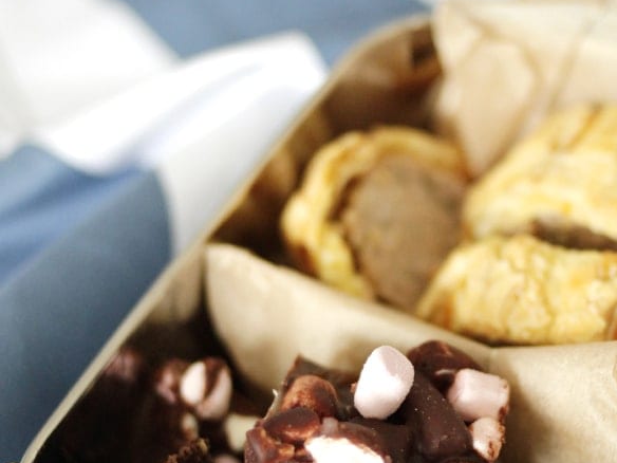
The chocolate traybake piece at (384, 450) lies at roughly 309 millimeters from the camera.
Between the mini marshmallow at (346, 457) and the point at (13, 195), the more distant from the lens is the point at (13, 195).
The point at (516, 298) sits 362 millimeters from the camera.
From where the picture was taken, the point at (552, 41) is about 407 millimeters away.
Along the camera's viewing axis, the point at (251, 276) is 371 millimeters out.
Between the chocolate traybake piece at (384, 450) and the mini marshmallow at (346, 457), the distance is 8 millimeters.
